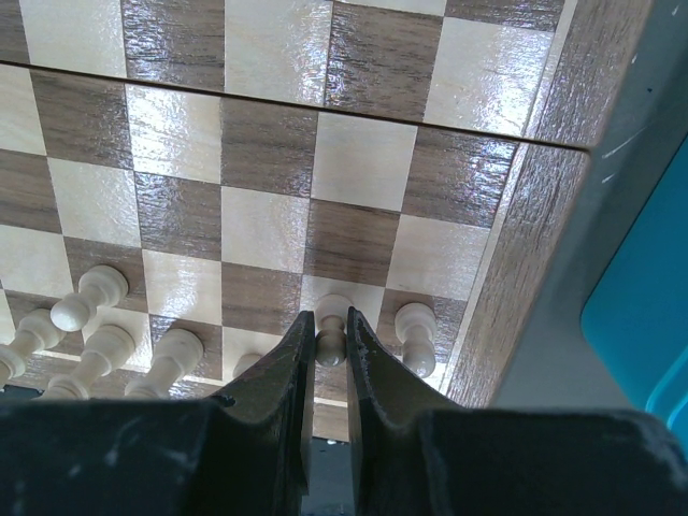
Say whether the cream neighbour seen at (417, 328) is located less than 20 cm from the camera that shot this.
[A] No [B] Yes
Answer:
B
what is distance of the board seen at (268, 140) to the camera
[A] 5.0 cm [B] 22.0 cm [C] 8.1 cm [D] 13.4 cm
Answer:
D
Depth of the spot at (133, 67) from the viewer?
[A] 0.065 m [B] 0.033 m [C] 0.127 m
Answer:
C
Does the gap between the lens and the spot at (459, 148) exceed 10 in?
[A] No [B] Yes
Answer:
A
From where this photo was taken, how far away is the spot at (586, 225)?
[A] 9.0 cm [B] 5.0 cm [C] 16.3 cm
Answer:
C
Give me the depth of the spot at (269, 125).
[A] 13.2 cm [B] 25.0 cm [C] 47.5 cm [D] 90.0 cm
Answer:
A
